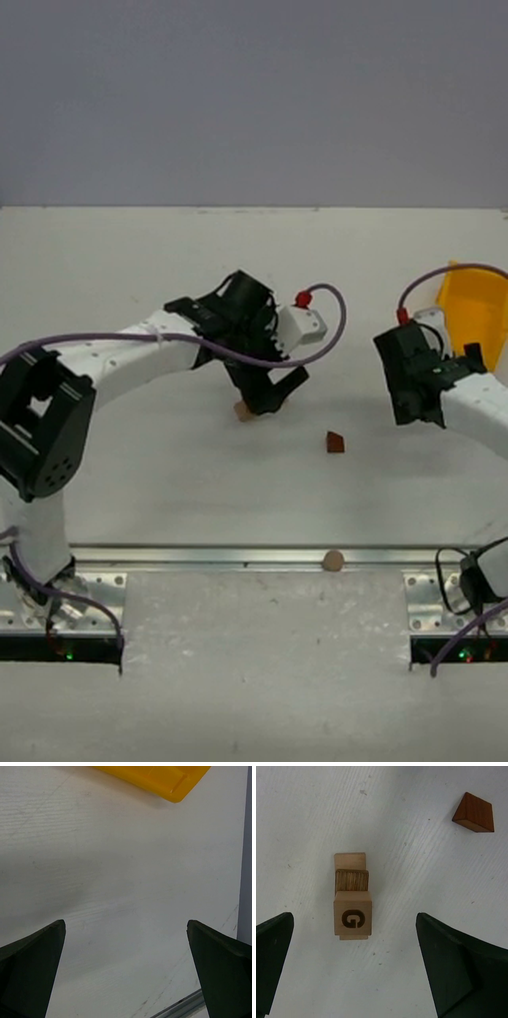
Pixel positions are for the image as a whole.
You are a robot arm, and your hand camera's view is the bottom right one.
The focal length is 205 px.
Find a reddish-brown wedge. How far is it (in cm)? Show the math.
Location: (474, 813)
Endpoints: (458, 806), (493, 822)
Span in pixels = sqrt((493 - 458)^2 + (822 - 806)^2) = 38 px
Actual span: about 3.7 cm
Depth = focal length * actual span / span in pixels = 205 * 3.7 / 38 = 20.0 cm
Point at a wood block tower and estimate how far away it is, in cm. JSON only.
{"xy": [351, 896], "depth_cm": 16.6}
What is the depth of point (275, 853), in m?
0.21
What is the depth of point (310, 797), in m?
0.20
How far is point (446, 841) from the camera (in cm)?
21.1
